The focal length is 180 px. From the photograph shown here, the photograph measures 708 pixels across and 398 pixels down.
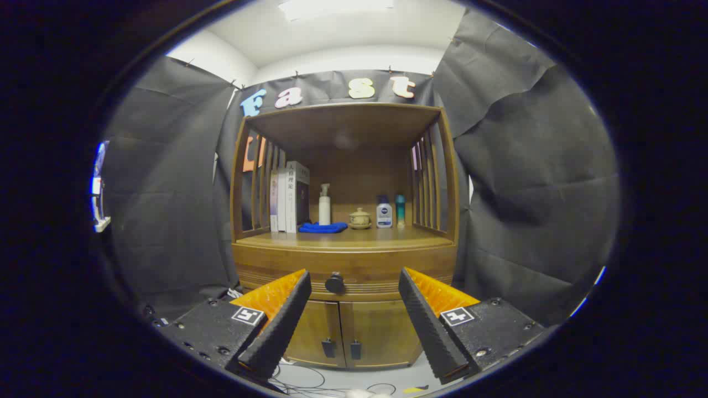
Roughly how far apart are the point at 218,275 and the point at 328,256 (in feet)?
3.707

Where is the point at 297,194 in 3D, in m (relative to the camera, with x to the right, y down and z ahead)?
(-0.213, -0.033, 0.597)

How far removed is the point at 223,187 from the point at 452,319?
52.92 inches

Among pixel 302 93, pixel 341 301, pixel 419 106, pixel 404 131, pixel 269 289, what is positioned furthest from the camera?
pixel 302 93

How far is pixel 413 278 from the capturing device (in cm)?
12.5

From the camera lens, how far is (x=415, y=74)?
1182mm

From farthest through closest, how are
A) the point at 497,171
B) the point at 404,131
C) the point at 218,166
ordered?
the point at 218,166 → the point at 497,171 → the point at 404,131

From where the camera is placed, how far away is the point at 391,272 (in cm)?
35.5

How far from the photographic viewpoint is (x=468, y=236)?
90.7 centimetres

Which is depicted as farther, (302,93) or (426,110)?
(302,93)

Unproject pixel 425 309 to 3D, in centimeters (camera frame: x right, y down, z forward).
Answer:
(3.8, 7.1, 7.9)

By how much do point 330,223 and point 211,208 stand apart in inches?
34.24

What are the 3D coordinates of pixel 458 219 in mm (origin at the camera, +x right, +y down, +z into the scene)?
(223, 44, 355)

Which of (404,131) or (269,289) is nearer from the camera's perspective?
(269,289)

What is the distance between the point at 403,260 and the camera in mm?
357

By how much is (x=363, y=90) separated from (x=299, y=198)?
48.28 inches

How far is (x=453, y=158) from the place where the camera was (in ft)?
1.187

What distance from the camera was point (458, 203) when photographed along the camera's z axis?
0.357 meters

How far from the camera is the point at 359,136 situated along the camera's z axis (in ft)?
1.951

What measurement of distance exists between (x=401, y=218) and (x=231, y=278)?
127.1 centimetres

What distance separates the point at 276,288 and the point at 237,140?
1.527 ft

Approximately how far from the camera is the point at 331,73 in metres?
1.182

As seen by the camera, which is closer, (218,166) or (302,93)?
(218,166)
